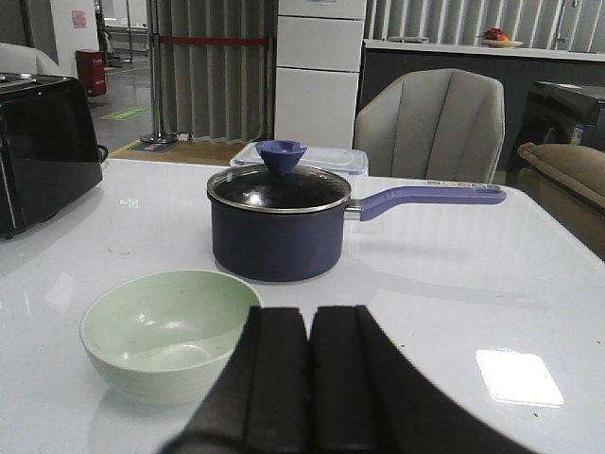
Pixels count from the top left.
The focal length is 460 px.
Question: closest to cam between the surface at (373, 160) and the green bowl near (166, 331)?
Answer: The green bowl near (166, 331), by the look of it.

Question: Of the surface at (320, 22) and the surface at (196, 426), which lies nearer to the camera?
Answer: The surface at (196, 426) is closer to the camera.

Question: Judging from the image, how far is the surface at (42, 436) from the green bowl near (166, 331)? No need to be exact.
Answer: 135 millimeters

Question: Which is the far one, the surface at (374, 183) or the surface at (554, 349)?
Answer: My answer is the surface at (374, 183).

Question: How far is the surface at (149, 290) from me, looking through this camera? No need to be exact.
Answer: Looks like 428 millimeters.

Question: Could you estimate how far the surface at (42, 436) is from the camera? No need to be exact.
Answer: Roughly 321 millimeters from the viewpoint.

Question: In three-dimensional space, how far apart are the surface at (374, 183) and the surface at (554, 349)? No need to be exact.
Answer: ~493 millimeters

Question: How far is the surface at (320, 22) from the surface at (373, 160)? No need to be exact.
Answer: Around 1881 millimeters.

